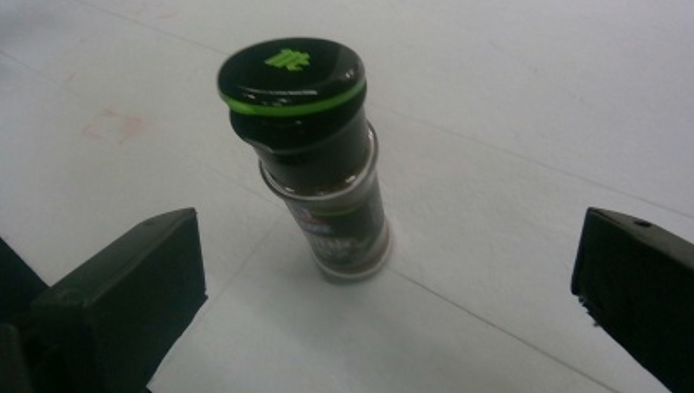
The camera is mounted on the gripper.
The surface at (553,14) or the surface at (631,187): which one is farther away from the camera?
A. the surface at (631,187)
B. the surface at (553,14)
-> B
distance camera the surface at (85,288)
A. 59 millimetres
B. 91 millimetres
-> A
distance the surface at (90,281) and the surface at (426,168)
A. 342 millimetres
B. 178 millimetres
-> B
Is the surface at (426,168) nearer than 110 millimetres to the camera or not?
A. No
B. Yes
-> A
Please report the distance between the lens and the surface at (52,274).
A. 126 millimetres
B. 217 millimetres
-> B
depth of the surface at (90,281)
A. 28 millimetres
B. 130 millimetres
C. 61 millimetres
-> C
